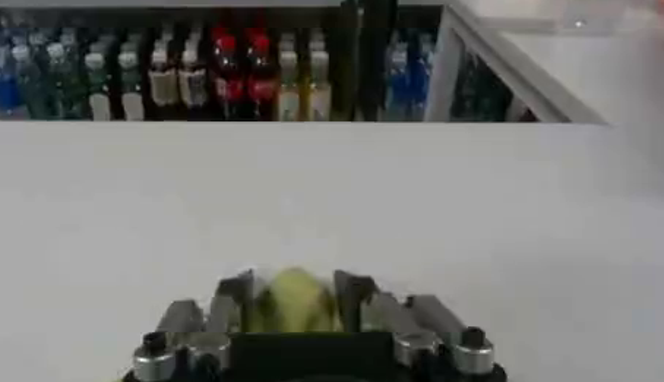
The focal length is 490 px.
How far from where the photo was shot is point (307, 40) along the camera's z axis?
1.080 meters

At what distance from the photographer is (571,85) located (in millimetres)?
401

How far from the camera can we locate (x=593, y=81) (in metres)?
0.409

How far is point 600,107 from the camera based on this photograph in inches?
14.62

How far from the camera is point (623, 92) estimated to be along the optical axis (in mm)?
395
